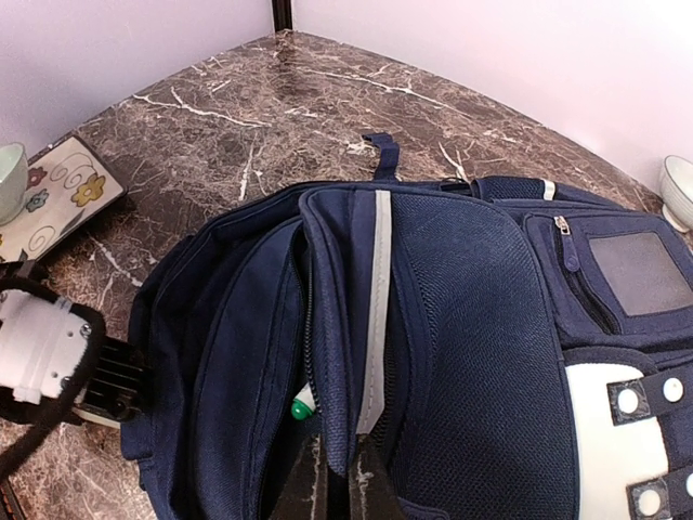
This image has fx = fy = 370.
* **range to the green-capped marker at <301, 405>:** 0.17 meters
* **point <349, 134> camera distance:** 0.41 meters
* **point <192, 91> camera depth:** 0.50 meters
* **lens-to-point <78, 137> distance:** 0.41 meters
* **viewer distance to point <288, 340>:** 0.20 meters
* **closer: point <562, 335> or point <93, 329>:** Point <93, 329>
* **the green-capped marker at <301, 405>–point <192, 91> distance:** 0.51 meters
* **Euclidean point <562, 335>–point <93, 329>:** 0.24 meters
